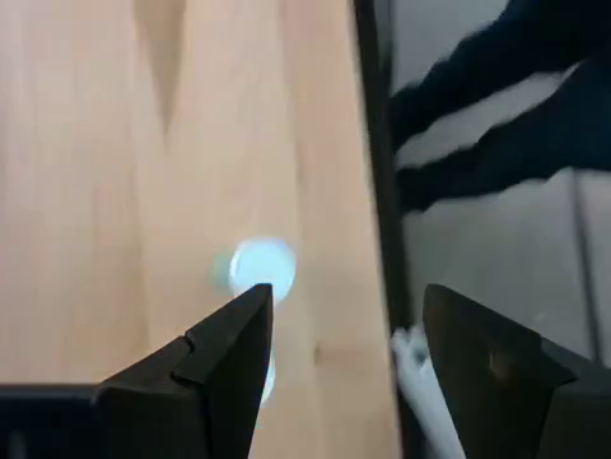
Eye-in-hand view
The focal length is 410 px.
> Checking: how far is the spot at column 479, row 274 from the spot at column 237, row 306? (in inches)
Looks like 46.6 in.
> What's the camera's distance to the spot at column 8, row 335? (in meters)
Around 0.181 m.
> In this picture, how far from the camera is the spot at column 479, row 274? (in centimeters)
That's 115.3 cm.
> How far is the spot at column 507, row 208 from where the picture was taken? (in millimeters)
1209 mm, roughly.
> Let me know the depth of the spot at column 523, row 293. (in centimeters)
Close to 120.2 cm.
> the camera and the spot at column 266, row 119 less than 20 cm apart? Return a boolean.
False
